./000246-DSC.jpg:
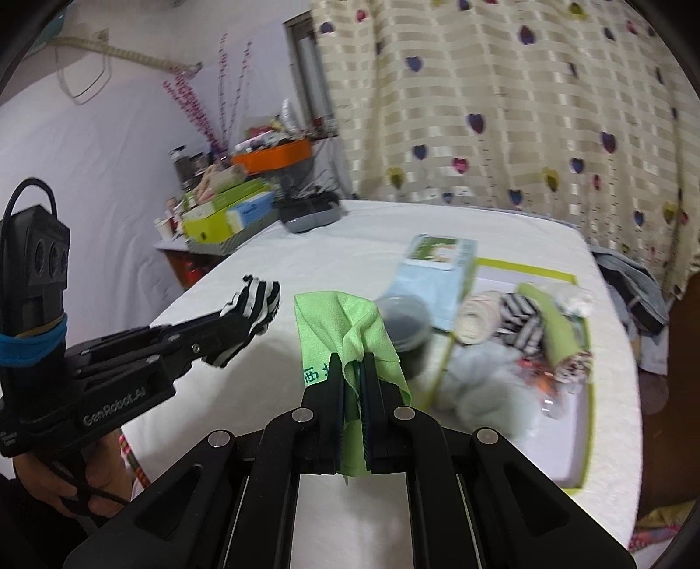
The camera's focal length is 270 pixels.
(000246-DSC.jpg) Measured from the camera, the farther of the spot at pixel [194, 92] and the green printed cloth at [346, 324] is the spot at pixel [194, 92].
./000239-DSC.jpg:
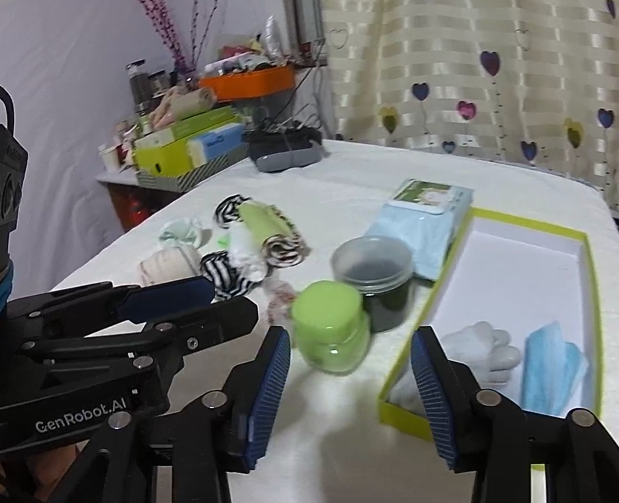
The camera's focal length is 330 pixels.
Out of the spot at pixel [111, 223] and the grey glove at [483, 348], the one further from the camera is the spot at pixel [111, 223].
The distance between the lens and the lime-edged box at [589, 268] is 0.25 m.
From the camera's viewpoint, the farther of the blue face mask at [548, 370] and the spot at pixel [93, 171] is the spot at pixel [93, 171].
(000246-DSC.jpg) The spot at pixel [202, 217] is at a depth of 0.64 m.
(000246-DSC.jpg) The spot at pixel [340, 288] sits 0.41 m from the camera.
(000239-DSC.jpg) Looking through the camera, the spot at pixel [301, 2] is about 0.87 m away.
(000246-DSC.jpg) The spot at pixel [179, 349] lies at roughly 0.11 m from the camera.
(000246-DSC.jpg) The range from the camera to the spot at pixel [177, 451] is 0.22 m.
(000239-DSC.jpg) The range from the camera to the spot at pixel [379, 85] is 0.75 m.
